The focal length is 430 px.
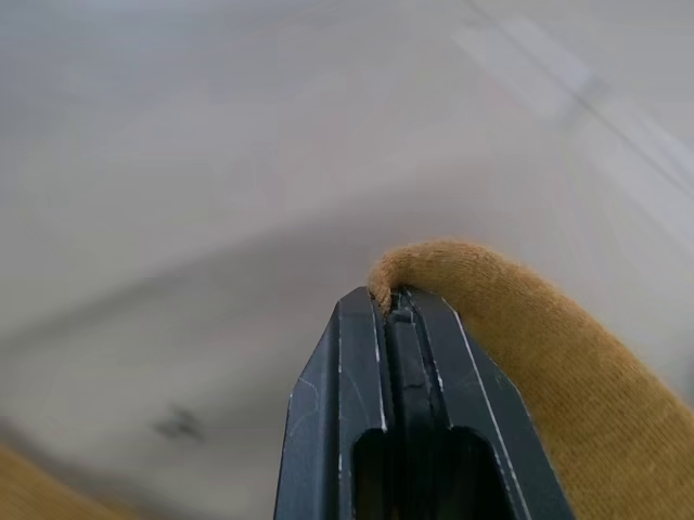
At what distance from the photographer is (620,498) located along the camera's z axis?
8.2 cm

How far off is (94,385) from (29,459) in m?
0.019

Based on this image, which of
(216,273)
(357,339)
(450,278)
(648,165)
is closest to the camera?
(357,339)

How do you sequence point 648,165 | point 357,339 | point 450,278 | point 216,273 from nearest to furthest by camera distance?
point 357,339 → point 450,278 → point 216,273 → point 648,165

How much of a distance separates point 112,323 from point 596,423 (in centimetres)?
11.6

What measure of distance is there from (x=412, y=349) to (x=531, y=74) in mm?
194

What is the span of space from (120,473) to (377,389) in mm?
70

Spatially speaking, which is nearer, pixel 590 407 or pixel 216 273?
pixel 590 407

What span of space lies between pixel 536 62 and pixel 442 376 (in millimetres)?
209

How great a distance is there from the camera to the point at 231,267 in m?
0.123

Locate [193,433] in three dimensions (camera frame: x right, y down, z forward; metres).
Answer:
(-0.035, 0.041, 0.099)

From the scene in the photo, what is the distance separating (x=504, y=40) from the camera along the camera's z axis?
0.219m

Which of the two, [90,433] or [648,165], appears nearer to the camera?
[90,433]

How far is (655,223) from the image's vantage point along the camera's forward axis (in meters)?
0.169

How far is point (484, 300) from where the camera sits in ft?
0.303

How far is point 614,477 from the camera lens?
0.083 m

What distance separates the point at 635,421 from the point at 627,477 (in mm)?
11

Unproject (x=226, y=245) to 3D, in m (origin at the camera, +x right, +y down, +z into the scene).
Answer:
(-0.034, -0.004, 0.127)

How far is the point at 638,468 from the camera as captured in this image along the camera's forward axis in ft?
0.270

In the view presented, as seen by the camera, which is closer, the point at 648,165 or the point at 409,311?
the point at 409,311

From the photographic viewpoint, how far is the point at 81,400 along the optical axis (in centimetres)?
10.1

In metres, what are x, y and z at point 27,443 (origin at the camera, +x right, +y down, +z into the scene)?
(-0.070, 0.041, 0.094)

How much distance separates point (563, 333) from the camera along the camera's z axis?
0.295 ft
